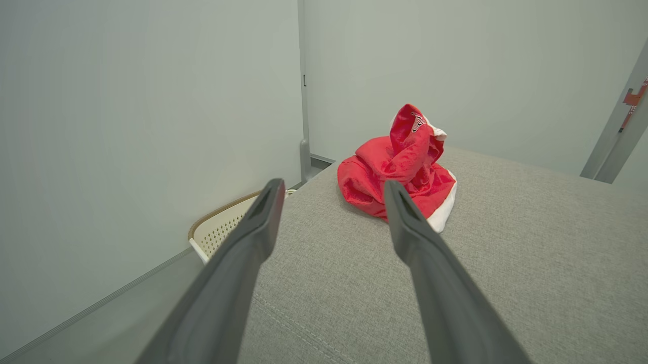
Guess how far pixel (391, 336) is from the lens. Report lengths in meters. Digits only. 0.212
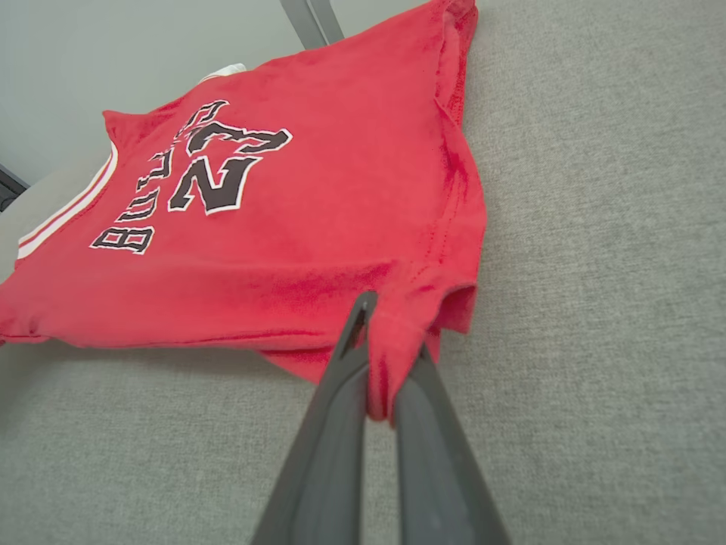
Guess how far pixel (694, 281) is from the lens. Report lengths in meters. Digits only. 0.122
